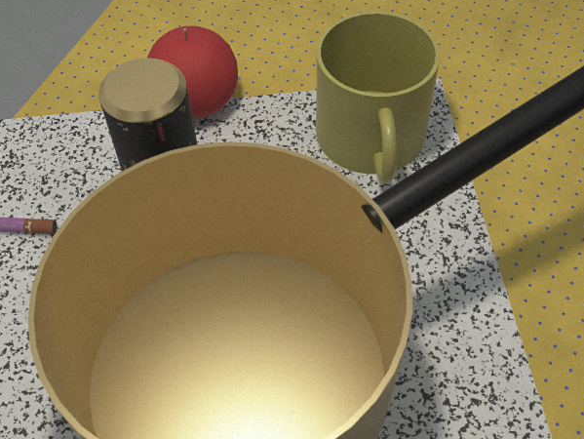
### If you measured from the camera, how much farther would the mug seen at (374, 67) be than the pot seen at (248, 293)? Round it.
9 cm

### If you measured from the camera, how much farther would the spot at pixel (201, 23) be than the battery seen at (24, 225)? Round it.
14 cm

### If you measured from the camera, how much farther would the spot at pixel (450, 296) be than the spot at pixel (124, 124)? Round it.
7 cm

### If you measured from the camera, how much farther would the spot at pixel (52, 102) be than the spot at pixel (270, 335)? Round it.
13 cm

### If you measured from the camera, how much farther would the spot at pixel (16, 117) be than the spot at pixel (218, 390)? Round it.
15 cm

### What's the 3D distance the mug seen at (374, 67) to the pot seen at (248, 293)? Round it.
21 cm

